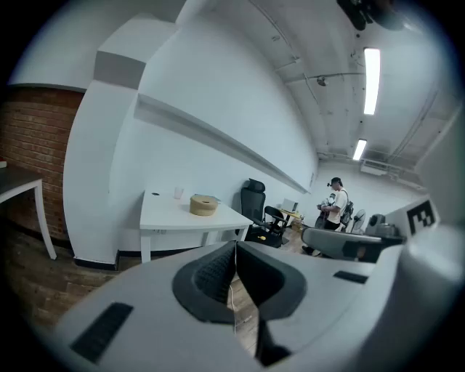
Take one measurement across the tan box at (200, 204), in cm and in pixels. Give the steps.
Actual size ≈ 19.3 cm
Opposite edges: (189, 203), (216, 207)
Size in the image = √((216 − 189)² + (207 − 203)²) = 27 px
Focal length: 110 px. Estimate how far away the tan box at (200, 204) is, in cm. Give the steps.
Depth = focal length × actual size ÷ size in the image = 110 × 19.3 ÷ 27 = 78.6 cm
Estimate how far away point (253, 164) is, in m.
1.691
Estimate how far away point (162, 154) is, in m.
0.872
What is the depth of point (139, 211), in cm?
82.3
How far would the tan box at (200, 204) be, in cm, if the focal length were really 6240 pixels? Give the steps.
Depth = focal length × actual size ÷ size in the image = 6240 × 19.3 ÷ 27 = 4460.4 cm
